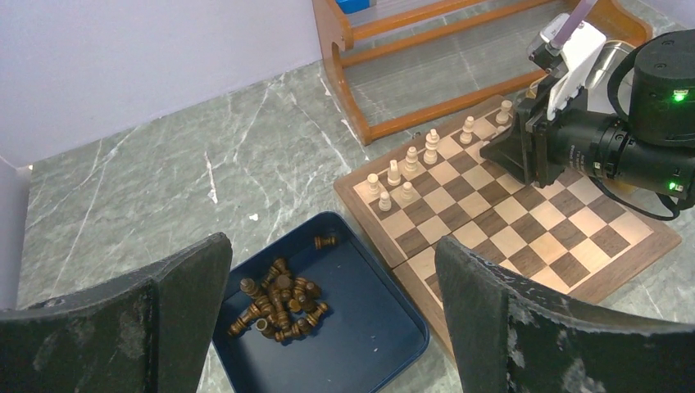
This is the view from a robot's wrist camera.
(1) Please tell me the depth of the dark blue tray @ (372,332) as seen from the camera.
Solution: 39.0 cm
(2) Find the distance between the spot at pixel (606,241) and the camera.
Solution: 39.3 cm
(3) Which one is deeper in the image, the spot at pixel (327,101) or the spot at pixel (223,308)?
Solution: the spot at pixel (327,101)
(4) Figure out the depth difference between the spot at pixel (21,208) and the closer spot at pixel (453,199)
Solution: 11.3 cm
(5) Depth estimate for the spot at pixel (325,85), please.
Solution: 61.3 cm
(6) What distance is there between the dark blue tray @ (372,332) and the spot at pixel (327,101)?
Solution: 37.4 cm
